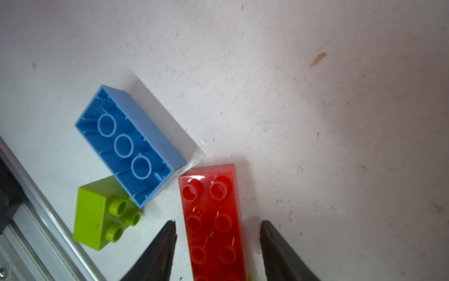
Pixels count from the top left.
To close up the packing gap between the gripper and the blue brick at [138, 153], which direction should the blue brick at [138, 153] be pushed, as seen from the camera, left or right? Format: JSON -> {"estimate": "right"}
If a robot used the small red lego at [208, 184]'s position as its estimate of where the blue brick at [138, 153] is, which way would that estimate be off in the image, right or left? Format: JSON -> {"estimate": "right"}
